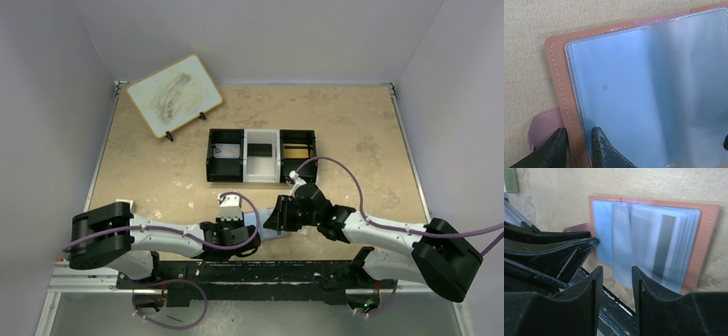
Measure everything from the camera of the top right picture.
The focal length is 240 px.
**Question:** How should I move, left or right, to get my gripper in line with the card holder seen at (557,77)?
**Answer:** left

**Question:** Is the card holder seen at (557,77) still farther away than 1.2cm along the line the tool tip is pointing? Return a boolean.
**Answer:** true

